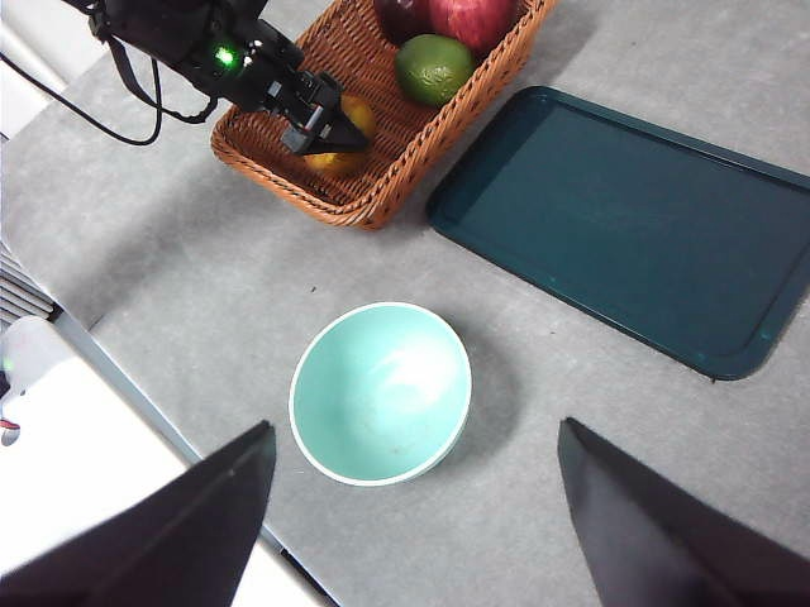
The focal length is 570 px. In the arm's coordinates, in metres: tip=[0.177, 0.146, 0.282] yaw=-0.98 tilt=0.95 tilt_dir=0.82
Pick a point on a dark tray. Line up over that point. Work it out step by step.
Dark tray: at (673, 237)
Where the gripper would land: (544, 572)
Error right in the picture ≈ 0.115 m
Error up in the picture ≈ 0.212 m
Picture right, in the arm's axes = (cos(yaw), sin(yaw)) = (cos(-0.98), sin(-0.98)) = (0.557, -0.830)
Picture up, in the arm's axes = (-sin(yaw), cos(yaw)) = (0.830, 0.557)
Move = error right × picture right + error up × picture up = 0.115 × (0.557, -0.830) + 0.212 × (0.830, 0.557) = (0.240, 0.023) m
Goal = tip + move = (0.177, 0.146) + (0.240, 0.023) = (0.417, 0.169) m
Length of the move = √(0.240² + 0.023²) = 0.241 m
Lined up to begin with (within 0.02 m)? 0.241 ≥ 0.02, so no
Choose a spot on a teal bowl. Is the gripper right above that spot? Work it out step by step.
Teal bowl: at (381, 388)
Where the gripper would land: (544, 572)
Error right in the picture ≈ -0.101 m
Error up in the picture ≈ 0.121 m
Picture right, in the arm's axes = (cos(yaw), sin(yaw)) = (cos(-0.98), sin(-0.98)) = (0.557, -0.830)
Picture up, in the arm's axes = (-sin(yaw), cos(yaw)) = (0.830, 0.557)
Move = error right × picture right + error up × picture up = -0.101 × (0.557, -0.830) + 0.121 × (0.830, 0.557) = (0.044, 0.151) m
Goal = tip + move = (0.177, 0.146) + (0.044, 0.151) = (0.221, 0.297) m
Length of the move = √(0.044² + 0.151²) = 0.157 m
Lined up (within 0.02 m)? 0.157 ≥ 0.02, so no
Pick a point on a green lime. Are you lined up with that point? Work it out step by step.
Green lime: at (434, 63)
Where the gripper would land: (544, 572)
Error right in the picture ≈ -0.039 m
Error up in the picture ≈ 0.369 m
Picture right, in the arm's axes = (cos(yaw), sin(yaw)) = (cos(-0.98), sin(-0.98)) = (0.557, -0.830)
Picture up, in the arm's axes = (-sin(yaw), cos(yaw)) = (0.830, 0.557)
Move = error right × picture right + error up × picture up = -0.039 × (0.557, -0.830) + 0.369 × (0.830, 0.557) = (0.285, 0.238) m
Goal = tip + move = (0.177, 0.146) + (0.285, 0.238) = (0.462, 0.384) m
Length of the move = √(0.285² + 0.238²) = 0.371 m
Lined up (within 0.02 m)? 0.371 ≥ 0.02, so no
